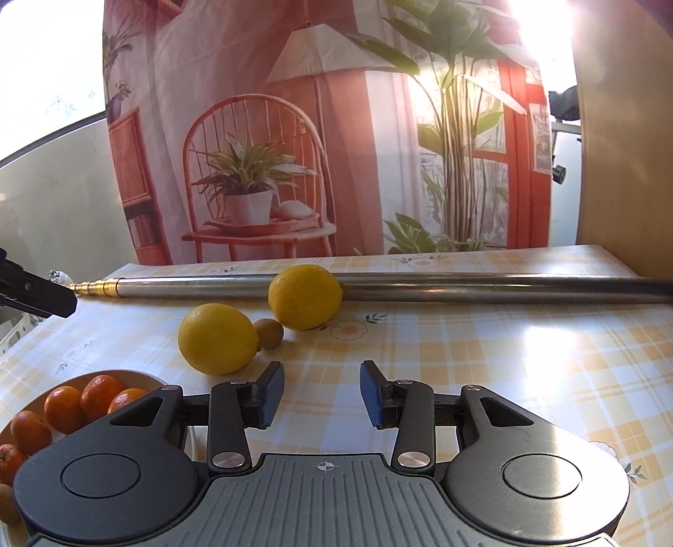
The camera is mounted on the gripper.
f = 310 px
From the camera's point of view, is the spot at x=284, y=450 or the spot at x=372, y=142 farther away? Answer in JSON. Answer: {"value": "spot at x=372, y=142"}
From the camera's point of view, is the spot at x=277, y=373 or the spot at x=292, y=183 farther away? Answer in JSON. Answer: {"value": "spot at x=292, y=183"}
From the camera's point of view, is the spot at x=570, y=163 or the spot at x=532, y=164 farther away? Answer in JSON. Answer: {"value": "spot at x=570, y=163"}
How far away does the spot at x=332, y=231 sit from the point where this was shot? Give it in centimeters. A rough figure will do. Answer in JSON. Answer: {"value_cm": 74}
